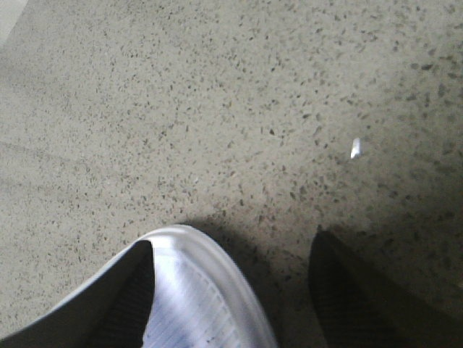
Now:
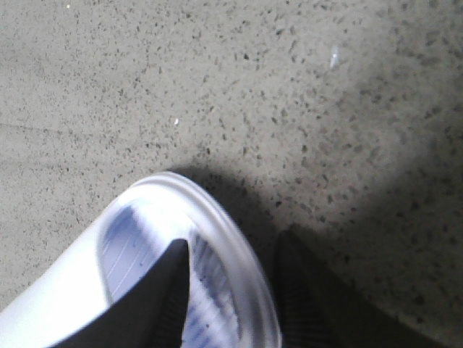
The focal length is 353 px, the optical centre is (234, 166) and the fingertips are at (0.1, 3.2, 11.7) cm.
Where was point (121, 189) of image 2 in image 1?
[131, 235]
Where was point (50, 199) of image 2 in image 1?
[54, 232]
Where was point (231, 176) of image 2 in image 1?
[243, 241]
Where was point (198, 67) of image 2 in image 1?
[224, 133]
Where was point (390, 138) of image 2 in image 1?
[403, 233]
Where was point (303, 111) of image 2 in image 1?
[321, 192]
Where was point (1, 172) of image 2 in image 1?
[7, 196]
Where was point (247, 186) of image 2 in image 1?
[258, 255]
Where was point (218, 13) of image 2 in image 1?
[250, 88]
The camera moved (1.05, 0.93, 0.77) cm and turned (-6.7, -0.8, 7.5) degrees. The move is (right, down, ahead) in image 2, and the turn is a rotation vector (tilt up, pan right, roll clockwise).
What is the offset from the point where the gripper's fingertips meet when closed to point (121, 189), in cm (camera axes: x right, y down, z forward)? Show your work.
In image 1: (131, 235)
Lens distortion: small
With the camera's turn undone = (131, 235) rotated by (6.7, 0.8, -7.5) degrees = (145, 205)
Shift in x = 145 − 121 = 24 px
Pixels from centre = 145 − 234 = -89 px
Depth = (focal length × move right − pixels from centre × move ahead) / shift = (353 × 1.05 − (-89) × 0.77) / 24 = (370.65 − (-68.53)) / 24 = 439.18 / 24 = 18.3 cm
Right of the camera = (x − centre x) × depth / focal length = (121 − 234) × 18.3 / 353 = -5.9 cm
Down from the camera = (y − centre y) × depth / focal length = (189 − 166) × 18.3 / 353 = 1.2 cm
From the fingertips = (right, down, depth) − fingertips = (-5.9, 1.2, 18.3) − (0.1, 3.2, 11.7) = (-6.0, -2.0, 6.6) cm
Is that point where the fingertips would close? no
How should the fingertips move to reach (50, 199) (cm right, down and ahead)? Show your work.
In image 1: (54, 232)
Lens distortion: small
With the camera's turn undone = (54, 232) rotated by (6.7, 0.8, -7.5) degrees = (71, 212)
Shift in x = 71 − 50 = 21 px
Pixels from centre = 71 − 234 = -163 px
Depth = (focal length × move right − pixels from centre × move ahead) / shift = (353 × 1.05 − (-163) × 0.77) / 21 = (370.65 − (-125.51)) / 21 = 496.16 / 21 = 23.6 cm
Right of the camera ≈ -12.1 cm
Down from the camera ≈ 2.2 cm
From the fingertips = (right, down, depth) − fingertips = (-12.1, 2.2, 23.6) − (0.1, 3.2, 11.7) = (-12.2, -1.0, 11.9) cm
Is that point where the fingertips would close? no
